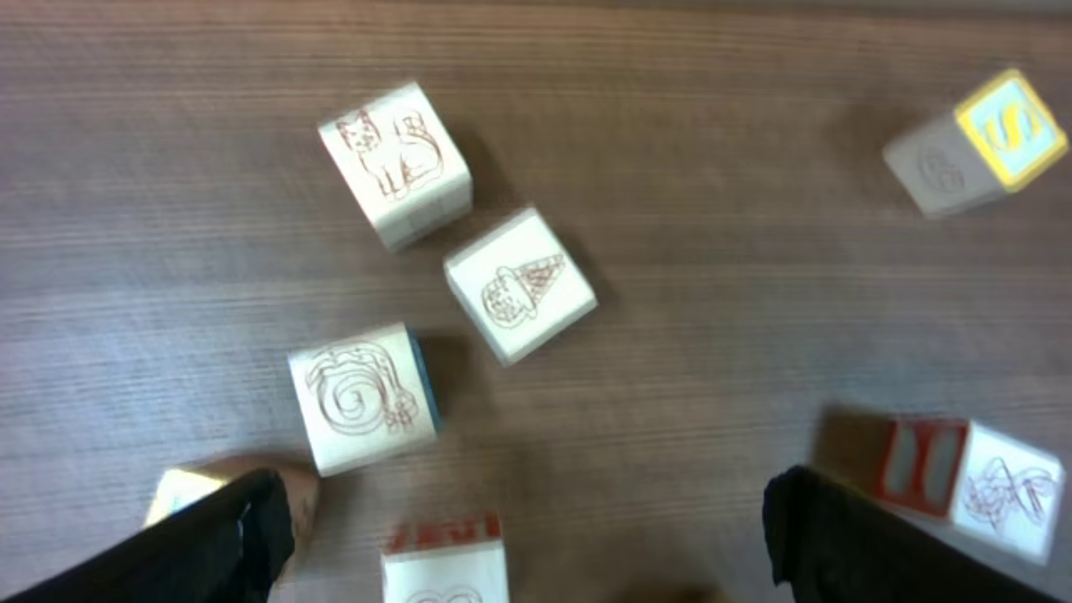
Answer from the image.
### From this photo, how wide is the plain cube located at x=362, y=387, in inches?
about 1.2 inches

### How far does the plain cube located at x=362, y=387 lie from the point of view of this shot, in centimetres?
about 13.6 centimetres

